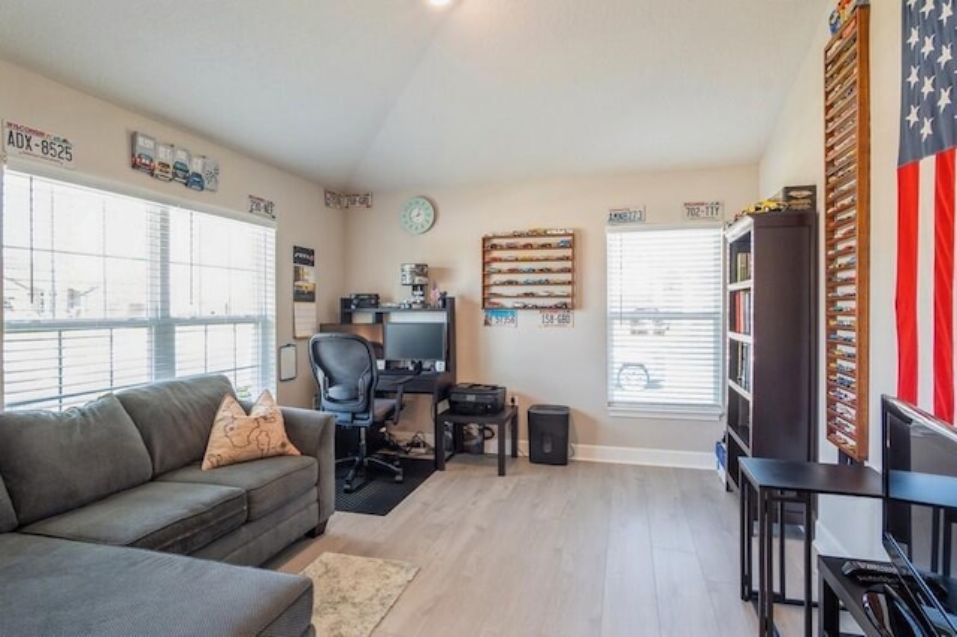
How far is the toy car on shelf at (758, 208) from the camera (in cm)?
278.9
